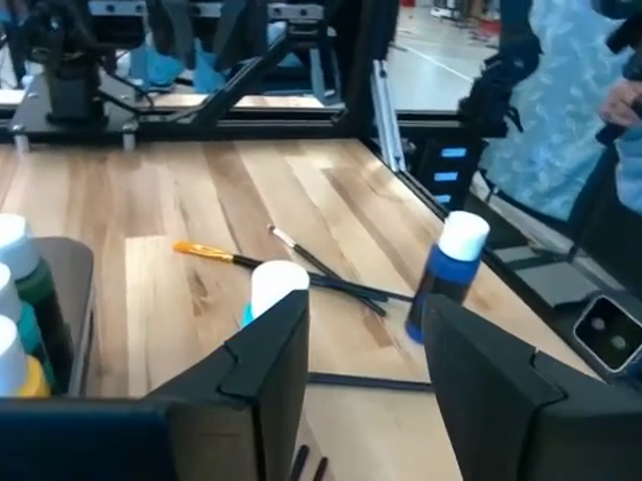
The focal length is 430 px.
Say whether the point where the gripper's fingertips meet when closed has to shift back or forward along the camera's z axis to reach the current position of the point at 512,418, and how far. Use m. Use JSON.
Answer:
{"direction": "back", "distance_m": 0.046}

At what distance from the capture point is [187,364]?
0.271 m

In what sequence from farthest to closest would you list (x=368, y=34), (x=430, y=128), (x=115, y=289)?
(x=430, y=128) > (x=368, y=34) > (x=115, y=289)

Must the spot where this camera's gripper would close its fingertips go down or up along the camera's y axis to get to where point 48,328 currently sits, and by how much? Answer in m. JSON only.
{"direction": "down", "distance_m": 0.022}

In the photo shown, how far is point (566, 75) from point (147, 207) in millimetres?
2029

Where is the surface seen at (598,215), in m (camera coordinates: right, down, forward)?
(1.219, -0.109, 1.863)

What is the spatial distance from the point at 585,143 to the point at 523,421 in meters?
2.164

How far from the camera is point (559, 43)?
1863 millimetres

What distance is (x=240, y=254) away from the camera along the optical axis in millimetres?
370

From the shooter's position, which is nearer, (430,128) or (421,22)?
(430,128)

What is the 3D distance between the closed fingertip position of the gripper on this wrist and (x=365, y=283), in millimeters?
251

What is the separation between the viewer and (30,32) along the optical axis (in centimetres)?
43.5

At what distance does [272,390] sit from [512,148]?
7.671 feet

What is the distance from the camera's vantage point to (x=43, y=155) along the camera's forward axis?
0.466m

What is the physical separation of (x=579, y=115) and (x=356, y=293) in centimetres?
196.1

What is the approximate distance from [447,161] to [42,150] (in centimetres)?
55.0

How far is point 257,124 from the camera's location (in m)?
0.568

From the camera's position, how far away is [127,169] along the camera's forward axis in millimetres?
466

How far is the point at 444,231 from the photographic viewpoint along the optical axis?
272mm

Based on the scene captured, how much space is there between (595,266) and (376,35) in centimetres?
181.3

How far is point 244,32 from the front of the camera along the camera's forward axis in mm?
318

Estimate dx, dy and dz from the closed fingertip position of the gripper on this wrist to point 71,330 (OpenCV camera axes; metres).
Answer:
(-0.127, 0.021, 0.090)

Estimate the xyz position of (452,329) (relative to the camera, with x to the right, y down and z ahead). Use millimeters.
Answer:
(26, 18, 85)

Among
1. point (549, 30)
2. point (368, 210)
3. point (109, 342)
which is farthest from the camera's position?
point (549, 30)

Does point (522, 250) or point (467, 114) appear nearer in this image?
point (467, 114)

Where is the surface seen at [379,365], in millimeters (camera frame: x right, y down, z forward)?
(39, 84, 288)

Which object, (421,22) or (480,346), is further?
(421,22)
